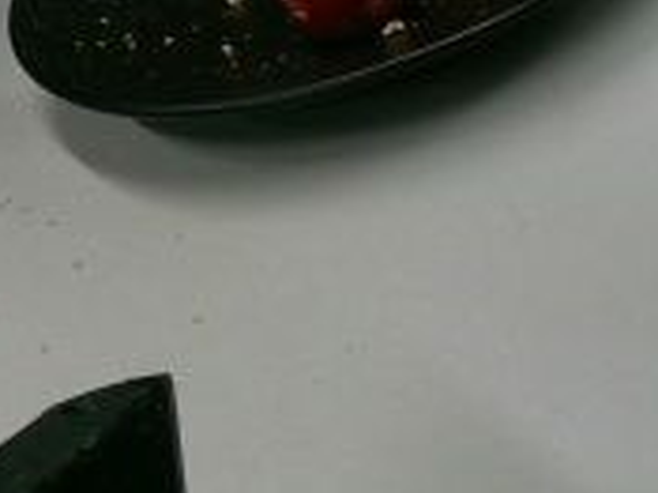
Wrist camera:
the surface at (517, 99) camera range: 19 cm.
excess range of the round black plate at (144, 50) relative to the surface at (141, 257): 3 cm.
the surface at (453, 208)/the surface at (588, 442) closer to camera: The surface at (588, 442).
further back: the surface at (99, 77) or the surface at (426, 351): The surface at (99, 77).
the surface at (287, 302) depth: 18 cm.
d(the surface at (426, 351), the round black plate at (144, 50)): 13 cm.
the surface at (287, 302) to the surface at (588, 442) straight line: 7 cm.
